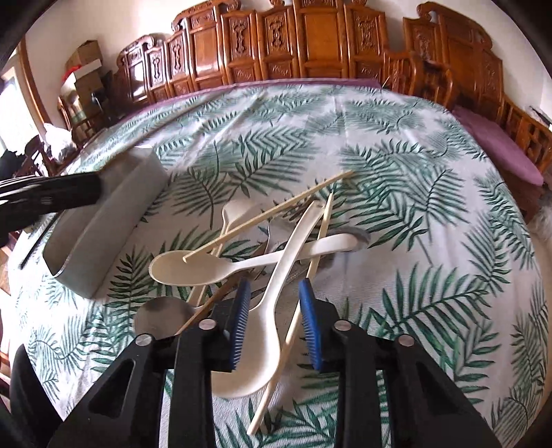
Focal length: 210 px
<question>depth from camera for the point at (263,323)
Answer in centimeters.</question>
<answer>13.0 centimeters.</answer>
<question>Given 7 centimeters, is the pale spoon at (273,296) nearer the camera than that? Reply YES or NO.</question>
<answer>NO</answer>
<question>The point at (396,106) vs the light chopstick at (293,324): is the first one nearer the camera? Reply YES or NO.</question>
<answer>NO</answer>
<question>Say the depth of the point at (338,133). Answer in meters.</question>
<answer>Its depth is about 0.278 meters.</answer>
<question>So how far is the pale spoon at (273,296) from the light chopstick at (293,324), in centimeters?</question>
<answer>roughly 2.3 centimeters</answer>
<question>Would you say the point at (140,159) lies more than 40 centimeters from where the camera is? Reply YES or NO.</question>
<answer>NO</answer>
